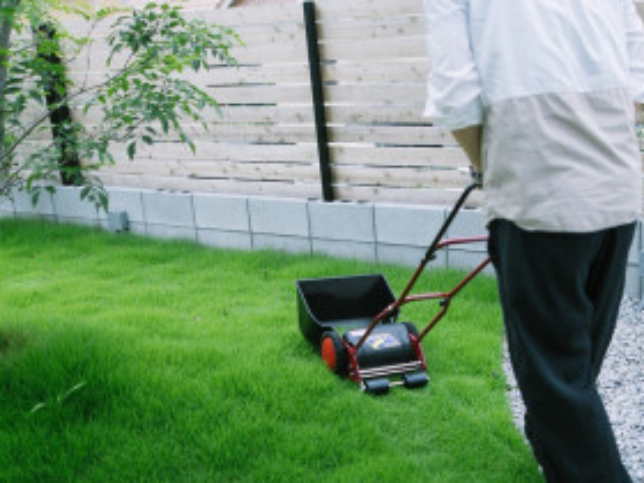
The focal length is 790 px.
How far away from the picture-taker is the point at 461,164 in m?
4.81

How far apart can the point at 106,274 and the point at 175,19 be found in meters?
2.33

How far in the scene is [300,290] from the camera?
3.77 m

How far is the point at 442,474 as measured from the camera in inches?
104

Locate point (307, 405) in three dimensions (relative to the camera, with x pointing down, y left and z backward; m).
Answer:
(0.65, 0.05, -3.19)

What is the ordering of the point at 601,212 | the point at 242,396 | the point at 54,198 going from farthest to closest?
the point at 54,198
the point at 242,396
the point at 601,212

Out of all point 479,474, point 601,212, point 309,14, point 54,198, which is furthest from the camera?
point 54,198

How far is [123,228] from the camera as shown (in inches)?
259

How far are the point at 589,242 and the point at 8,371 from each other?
7.60ft

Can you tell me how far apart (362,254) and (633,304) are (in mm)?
1831

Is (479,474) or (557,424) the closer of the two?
(557,424)

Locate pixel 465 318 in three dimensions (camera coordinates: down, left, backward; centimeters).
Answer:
(41, -76, -413)

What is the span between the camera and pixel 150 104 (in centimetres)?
337

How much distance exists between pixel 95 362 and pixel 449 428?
1.45 meters

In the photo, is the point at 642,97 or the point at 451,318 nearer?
the point at 642,97

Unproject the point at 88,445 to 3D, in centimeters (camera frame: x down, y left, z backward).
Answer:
(71, 80, -293)

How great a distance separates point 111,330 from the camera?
13.1 ft

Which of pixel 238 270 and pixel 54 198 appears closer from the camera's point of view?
pixel 238 270

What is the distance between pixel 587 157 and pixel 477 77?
0.34 metres

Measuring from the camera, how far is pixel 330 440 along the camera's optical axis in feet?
9.51

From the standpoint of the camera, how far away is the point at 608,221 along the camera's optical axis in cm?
190

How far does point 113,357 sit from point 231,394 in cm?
54

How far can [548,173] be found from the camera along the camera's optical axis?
1.87 meters
